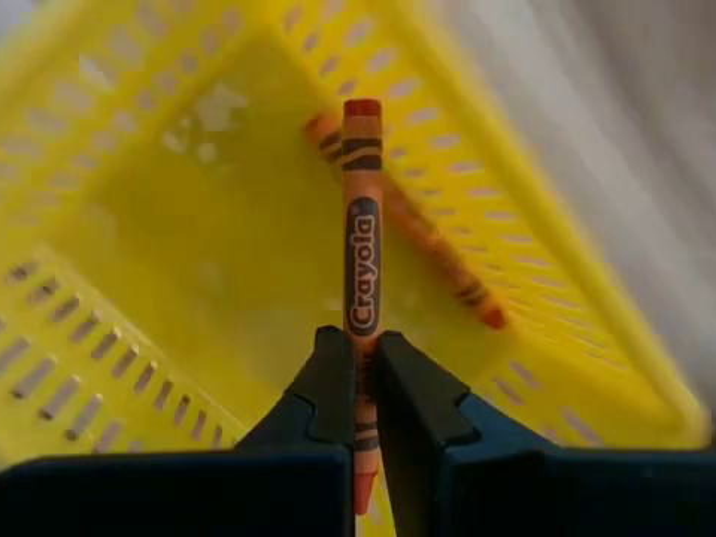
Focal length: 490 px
### Estimate the camera's range to the orange-red wax crayon seen at (x=361, y=254). Report lengths in inches.
3.9in

### Can you tell how far the small square yellow plastic basket seen at (x=66, y=224) is from the camera? Report lengths in inches.
5.1in

### What's the camera's distance to the surface at (x=79, y=87)? Report lengths in inches.
3.6in

### Who is nearer to the camera, the surface at (x=38, y=293) or the surface at (x=355, y=23)?
the surface at (x=355, y=23)

### Determine whether the surface at (x=697, y=325) is positioned farther from the camera than the surface at (x=354, y=200). Answer yes or no.
yes

### Does the surface at (x=260, y=223) sit beyond the 3in mark from the camera? Answer yes or no.
yes

### What's the distance from my viewpoint to the surface at (x=24, y=115)? Report lengths in inches.
3.3in

### Calculate the distance from the orange-red wax crayon seen at (x=361, y=254) to the surface at (x=355, y=23). Report lengths in inches.
1.8in

